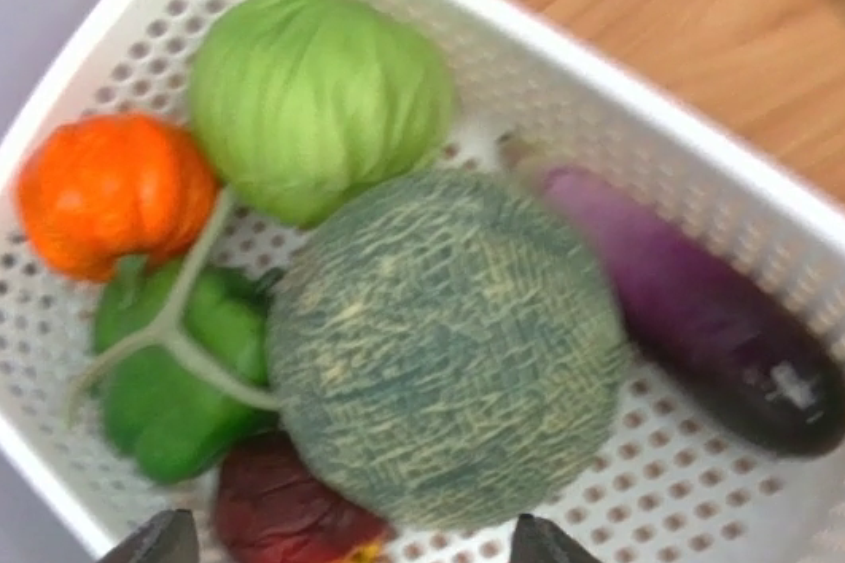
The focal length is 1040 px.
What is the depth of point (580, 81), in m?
0.336
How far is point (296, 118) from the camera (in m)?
0.366
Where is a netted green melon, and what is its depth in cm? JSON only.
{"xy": [446, 337], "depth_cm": 31.3}
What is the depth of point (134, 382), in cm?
41.3
